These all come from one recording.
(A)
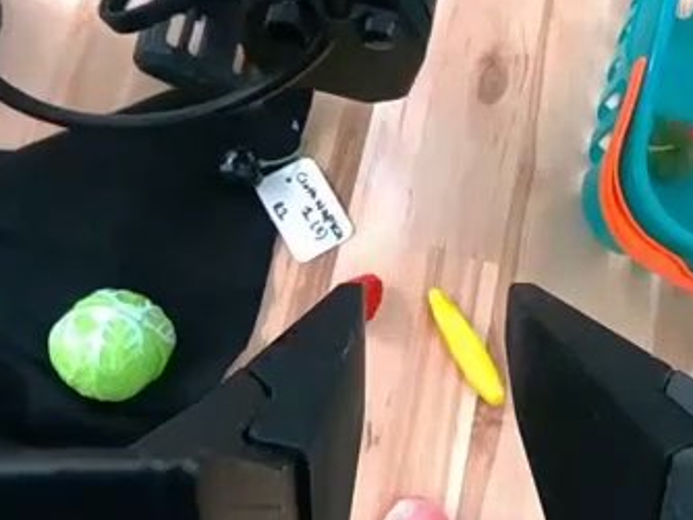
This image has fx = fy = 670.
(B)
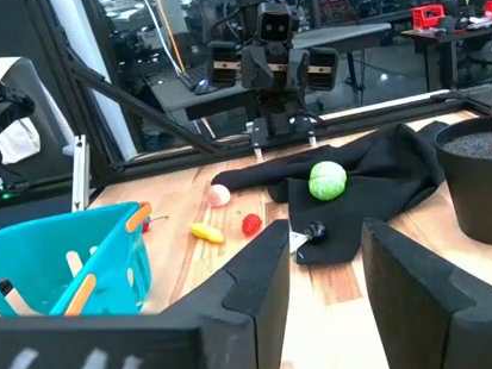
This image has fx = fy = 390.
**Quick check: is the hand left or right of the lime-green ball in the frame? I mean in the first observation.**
right

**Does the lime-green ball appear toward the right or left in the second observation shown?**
right

